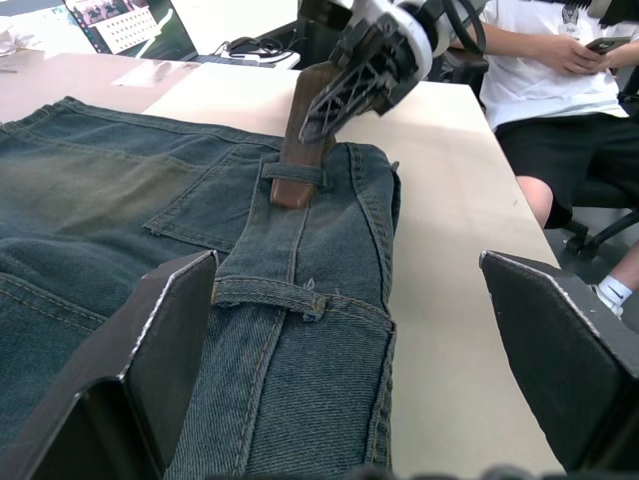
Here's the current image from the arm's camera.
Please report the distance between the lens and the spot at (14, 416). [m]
0.161 m from the camera.
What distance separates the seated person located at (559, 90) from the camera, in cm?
97.4 cm.
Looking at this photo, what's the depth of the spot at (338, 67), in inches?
11.9 in, roughly.
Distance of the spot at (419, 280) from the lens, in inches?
Maybe 9.6 in.
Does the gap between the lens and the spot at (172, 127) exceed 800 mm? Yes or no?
no
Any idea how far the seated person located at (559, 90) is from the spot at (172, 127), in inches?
Straight line: 38.5 in.
